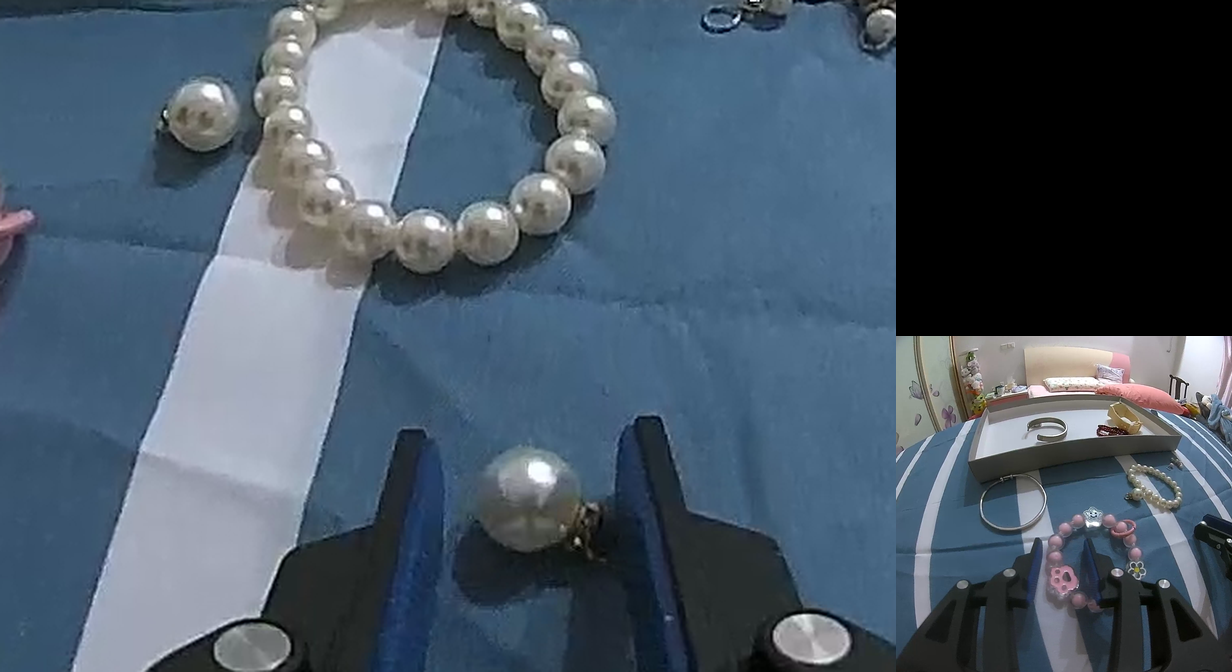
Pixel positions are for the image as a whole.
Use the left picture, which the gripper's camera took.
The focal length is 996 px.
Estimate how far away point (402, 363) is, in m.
0.14
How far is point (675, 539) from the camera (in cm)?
9.6
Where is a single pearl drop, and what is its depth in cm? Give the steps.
Location: (529, 496)
Edge pixels: (500, 453), (555, 548)
Size in pixels = √((555 − 500)² + (548 − 453)²) = 110 px
True size ≈ 1.4 cm
Depth = focal length × true size ÷ size in pixels = 996 × 1.4 ÷ 110 = 12.7 cm
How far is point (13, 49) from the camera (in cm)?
20.1
